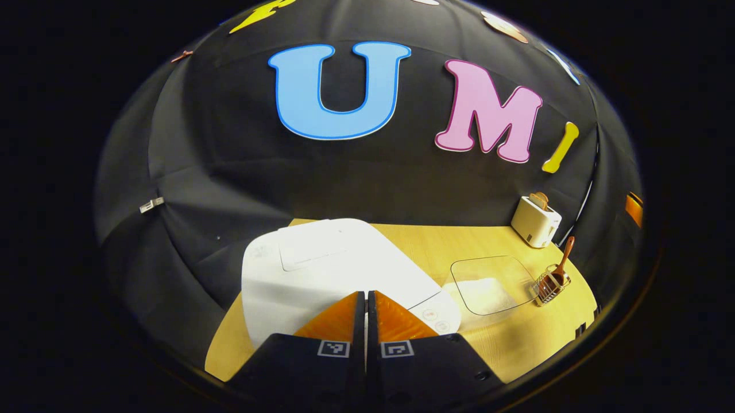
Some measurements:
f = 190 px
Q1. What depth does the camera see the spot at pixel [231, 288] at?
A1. about 50.0 centimeters

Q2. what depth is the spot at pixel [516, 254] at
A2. about 47.0 centimeters

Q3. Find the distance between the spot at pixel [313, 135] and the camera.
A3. about 39.8 centimeters

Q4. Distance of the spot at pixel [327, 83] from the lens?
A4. about 31.9 centimeters

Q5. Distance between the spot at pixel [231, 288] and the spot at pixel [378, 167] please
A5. about 72.8 centimeters

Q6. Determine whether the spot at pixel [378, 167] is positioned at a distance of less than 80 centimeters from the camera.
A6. yes

